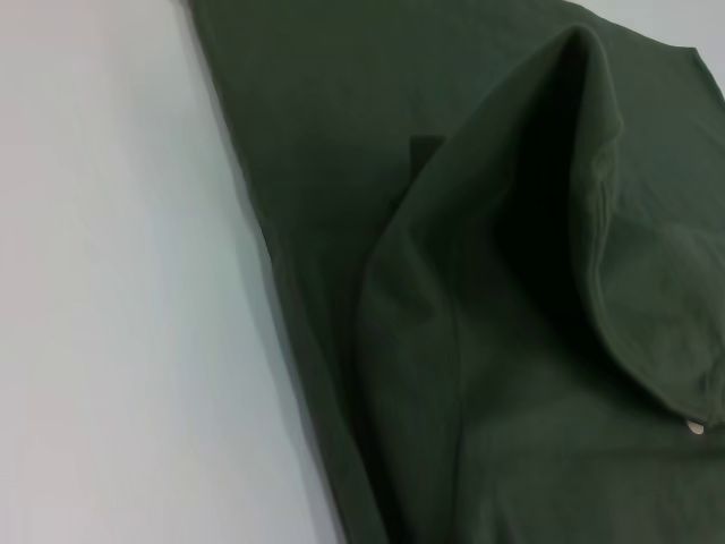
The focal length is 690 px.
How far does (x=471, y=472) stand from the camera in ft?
0.752

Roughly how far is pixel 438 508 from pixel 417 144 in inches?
6.63

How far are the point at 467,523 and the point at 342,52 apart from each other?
0.222 m

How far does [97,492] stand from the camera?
16.7cm

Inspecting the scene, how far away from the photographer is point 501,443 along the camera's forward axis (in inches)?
9.57

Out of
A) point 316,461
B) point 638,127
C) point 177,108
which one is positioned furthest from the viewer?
point 638,127

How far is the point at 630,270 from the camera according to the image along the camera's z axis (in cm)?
35.5

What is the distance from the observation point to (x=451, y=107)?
357mm

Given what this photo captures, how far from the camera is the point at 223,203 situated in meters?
0.240

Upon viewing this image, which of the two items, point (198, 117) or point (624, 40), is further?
point (624, 40)

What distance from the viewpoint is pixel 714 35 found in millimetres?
706

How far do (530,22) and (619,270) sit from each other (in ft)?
0.689

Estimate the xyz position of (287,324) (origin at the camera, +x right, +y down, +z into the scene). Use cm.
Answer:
(-2.2, 1.6, 22.3)

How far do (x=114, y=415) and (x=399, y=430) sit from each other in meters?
0.086

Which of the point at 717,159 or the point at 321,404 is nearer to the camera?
the point at 321,404

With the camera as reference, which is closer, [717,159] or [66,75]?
[66,75]

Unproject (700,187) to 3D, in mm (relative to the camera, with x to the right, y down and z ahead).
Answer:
(228, -58, 460)

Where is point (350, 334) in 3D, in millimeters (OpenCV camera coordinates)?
(-1, 20, 235)

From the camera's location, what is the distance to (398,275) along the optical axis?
25.7 centimetres

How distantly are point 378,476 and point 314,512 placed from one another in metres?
0.027

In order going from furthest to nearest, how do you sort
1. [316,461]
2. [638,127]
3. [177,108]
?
[638,127] → [177,108] → [316,461]

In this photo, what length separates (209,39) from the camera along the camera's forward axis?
0.942 ft

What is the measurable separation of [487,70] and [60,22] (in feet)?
0.786
